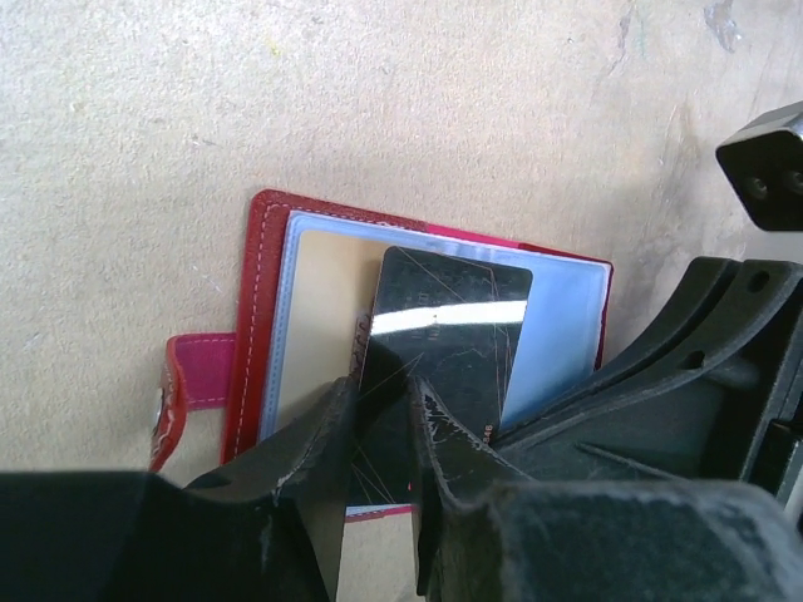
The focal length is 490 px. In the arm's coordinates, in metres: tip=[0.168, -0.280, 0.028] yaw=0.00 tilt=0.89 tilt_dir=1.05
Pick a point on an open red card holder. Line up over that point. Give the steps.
Open red card holder: pixel (257, 314)
Spot straight below the gripper: (372, 383)
Gap right in the picture ≈ -0.033 m
Gap up in the picture ≈ 0.023 m
Picture right, in the arm's axes = (cos(yaw), sin(yaw)) = (cos(0.00), sin(0.00)) = (1.000, 0.000)
Picture up, in the arm's axes = (-sin(yaw), cos(yaw)) = (0.000, 1.000)
Move = gap right × picture right + gap up × picture up = -0.033 × (1.000, 0.000) + 0.023 × (0.000, 1.000) = (-0.033, 0.023) m
New position = tip + move = (0.168, -0.280) + (-0.033, 0.023) = (0.135, -0.257) m
Length of the move = √((-0.033)² + 0.023²) = 0.040 m
Lined up already (within 0.02 m)? 0.040 ≥ 0.02, so no
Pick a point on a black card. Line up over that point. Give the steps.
Black card: pixel (452, 314)
Spot straight below the gripper: (372, 383)
Gap right in the picture ≈ 0.027 m
Gap up in the picture ≈ 0.021 m
Picture right, in the arm's axes = (cos(yaw), sin(yaw)) = (cos(0.00), sin(0.00)) = (1.000, 0.000)
Picture up, in the arm's axes = (-sin(yaw), cos(yaw)) = (0.000, 1.000)
Move = gap right × picture right + gap up × picture up = 0.027 × (1.000, 0.000) + 0.021 × (0.000, 1.000) = (0.027, 0.021) m
New position = tip + move = (0.168, -0.280) + (0.027, 0.021) = (0.195, -0.259) m
Length of the move = √(0.027² + 0.021²) = 0.034 m
Lined up already (within 0.02 m)? 0.034 ≥ 0.02, so no
